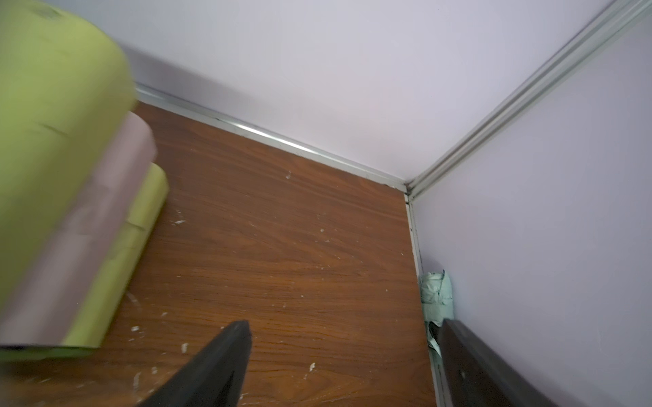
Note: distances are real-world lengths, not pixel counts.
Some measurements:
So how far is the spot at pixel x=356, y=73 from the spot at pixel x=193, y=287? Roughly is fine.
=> Approximately 0.40 metres.
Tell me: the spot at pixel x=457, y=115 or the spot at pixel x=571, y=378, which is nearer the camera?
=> The spot at pixel x=571, y=378 is nearer.
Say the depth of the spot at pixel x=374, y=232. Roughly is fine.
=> Around 0.54 metres.
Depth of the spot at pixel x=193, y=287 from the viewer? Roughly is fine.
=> I'd say 0.32 metres.
